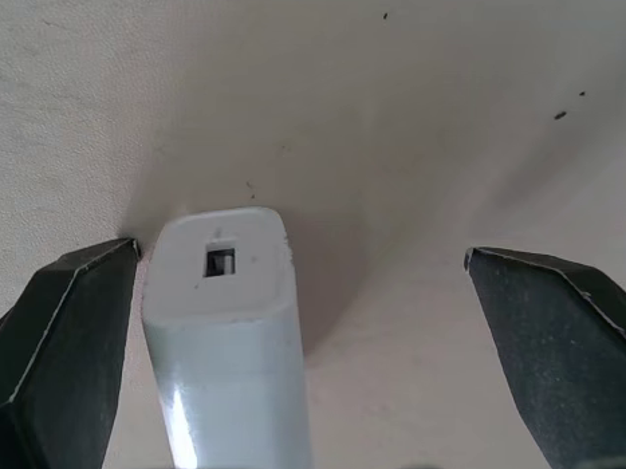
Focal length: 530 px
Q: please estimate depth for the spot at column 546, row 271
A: That's 8.3 cm.
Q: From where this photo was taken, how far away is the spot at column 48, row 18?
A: It's about 8.2 cm away.
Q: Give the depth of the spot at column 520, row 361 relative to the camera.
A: Its depth is about 9.2 cm.
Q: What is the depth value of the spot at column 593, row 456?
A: It's roughly 7.6 cm from the lens.
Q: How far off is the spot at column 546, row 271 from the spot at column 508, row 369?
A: It's about 2.2 cm.
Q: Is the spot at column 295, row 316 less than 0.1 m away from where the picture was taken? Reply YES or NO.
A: YES
